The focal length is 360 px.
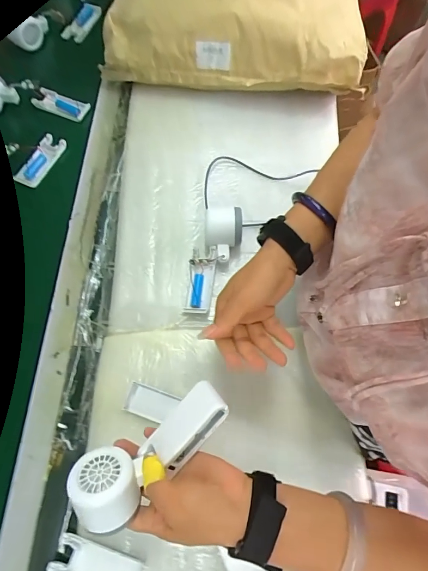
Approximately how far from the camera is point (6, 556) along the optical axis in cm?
42.0

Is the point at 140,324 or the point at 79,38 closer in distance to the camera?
the point at 140,324

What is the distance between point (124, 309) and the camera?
51.9cm

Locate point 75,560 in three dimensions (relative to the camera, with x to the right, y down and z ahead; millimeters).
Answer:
(-159, 317, 412)

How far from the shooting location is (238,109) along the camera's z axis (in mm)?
653

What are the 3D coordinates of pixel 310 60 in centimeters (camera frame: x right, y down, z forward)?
(16.0, -37.2, 59.0)

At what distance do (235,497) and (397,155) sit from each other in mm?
287

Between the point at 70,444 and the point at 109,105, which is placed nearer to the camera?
the point at 70,444

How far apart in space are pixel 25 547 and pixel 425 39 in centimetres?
64.3

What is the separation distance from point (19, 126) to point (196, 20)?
382mm

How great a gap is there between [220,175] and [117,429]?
425 millimetres

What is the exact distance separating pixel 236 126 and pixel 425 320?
1.751ft

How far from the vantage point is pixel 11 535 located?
1.400 feet

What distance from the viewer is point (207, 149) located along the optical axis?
63.0 cm

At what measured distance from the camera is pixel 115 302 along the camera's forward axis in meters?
0.53

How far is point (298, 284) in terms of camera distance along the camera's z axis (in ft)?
1.49

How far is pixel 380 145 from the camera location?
24.7 centimetres

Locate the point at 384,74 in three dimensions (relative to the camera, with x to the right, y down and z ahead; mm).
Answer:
(167, -205, 348)

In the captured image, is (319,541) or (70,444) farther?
(70,444)

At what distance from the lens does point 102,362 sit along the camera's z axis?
49.6 centimetres

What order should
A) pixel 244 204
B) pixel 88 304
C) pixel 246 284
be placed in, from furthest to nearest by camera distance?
pixel 244 204 > pixel 88 304 > pixel 246 284

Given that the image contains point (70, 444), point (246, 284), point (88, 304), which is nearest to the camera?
point (246, 284)

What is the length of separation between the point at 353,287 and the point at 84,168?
49.5cm
